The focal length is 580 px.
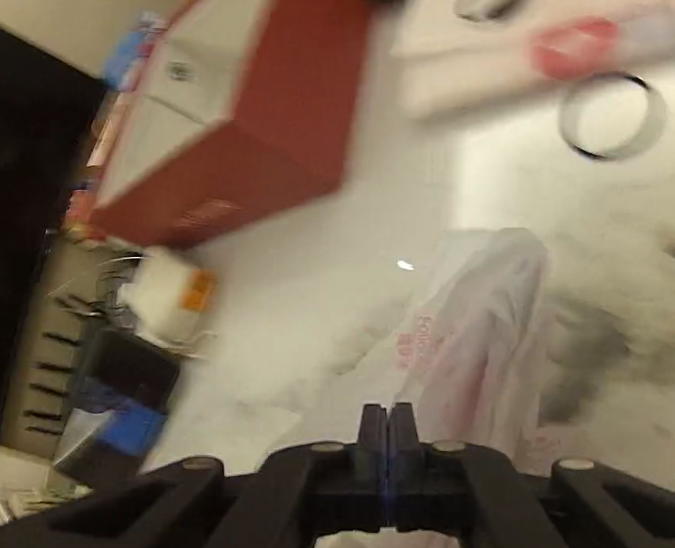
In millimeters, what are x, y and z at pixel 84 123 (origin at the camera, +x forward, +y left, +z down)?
(1692, 807, -478)

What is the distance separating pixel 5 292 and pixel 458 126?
151.2cm

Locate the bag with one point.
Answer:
[481,336]

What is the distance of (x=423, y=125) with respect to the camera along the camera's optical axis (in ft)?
1.30

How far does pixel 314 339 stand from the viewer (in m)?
0.41

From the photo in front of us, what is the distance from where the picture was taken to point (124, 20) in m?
1.87

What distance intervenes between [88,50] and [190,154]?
5.590 feet

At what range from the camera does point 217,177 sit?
45.1 centimetres

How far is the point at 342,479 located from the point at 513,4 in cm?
34.1

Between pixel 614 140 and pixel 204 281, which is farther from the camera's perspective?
pixel 204 281

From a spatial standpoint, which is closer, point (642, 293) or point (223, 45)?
point (642, 293)

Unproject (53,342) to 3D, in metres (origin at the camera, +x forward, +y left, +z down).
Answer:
(1.548, 0.828, 0.189)

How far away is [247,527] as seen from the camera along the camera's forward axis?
0.07 m

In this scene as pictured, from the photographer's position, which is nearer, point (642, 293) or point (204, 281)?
point (642, 293)

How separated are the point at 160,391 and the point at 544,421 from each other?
1.159ft

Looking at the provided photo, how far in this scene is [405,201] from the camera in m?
0.38

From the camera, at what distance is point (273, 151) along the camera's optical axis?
1.327ft

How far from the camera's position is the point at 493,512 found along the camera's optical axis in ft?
0.24
